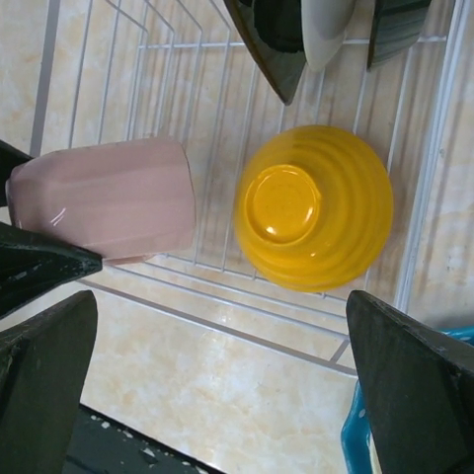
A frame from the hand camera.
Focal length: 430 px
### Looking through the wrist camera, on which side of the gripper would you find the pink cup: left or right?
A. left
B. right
A

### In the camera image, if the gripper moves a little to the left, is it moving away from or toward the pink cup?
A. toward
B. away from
A

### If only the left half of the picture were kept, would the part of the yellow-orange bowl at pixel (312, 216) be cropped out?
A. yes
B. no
A

